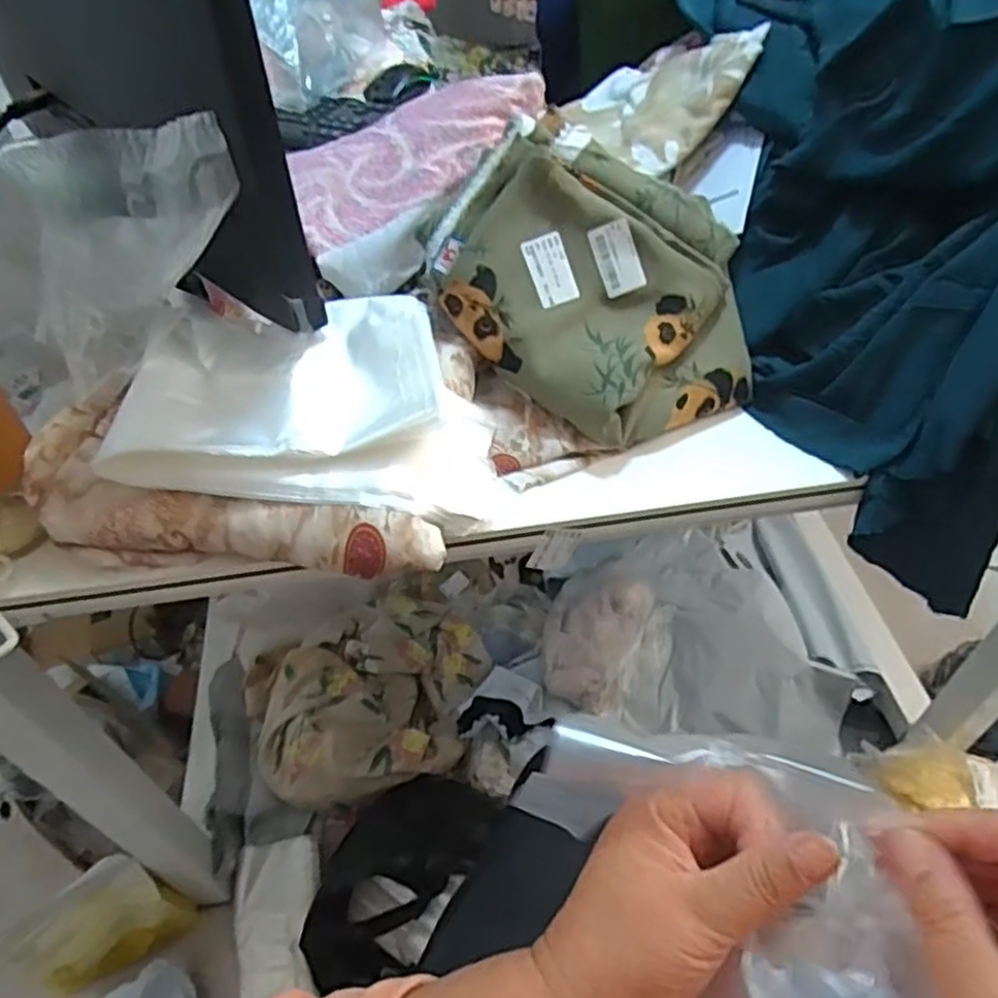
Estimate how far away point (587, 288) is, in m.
0.515
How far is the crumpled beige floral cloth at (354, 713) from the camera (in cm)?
109.2
